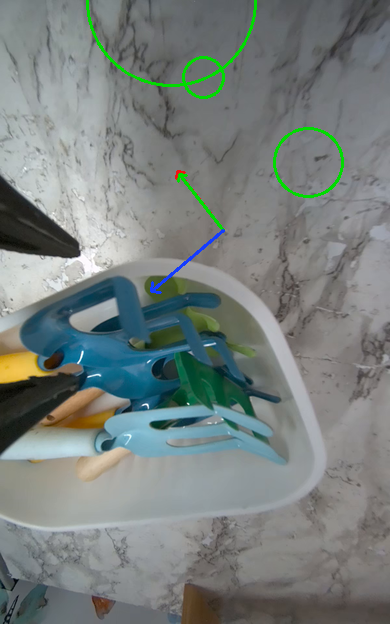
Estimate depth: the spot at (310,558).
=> 11.0 in
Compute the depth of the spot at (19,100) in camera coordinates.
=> 4.7 in
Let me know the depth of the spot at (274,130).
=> 4.5 in
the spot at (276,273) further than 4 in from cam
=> yes
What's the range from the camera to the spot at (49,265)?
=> 6.2 in
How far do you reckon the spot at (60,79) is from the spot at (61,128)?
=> 0.8 in
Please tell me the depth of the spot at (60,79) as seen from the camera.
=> 4.5 in
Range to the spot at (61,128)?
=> 4.8 in
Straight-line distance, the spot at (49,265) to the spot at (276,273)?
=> 5.9 in
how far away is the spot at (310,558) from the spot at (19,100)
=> 20.2 in
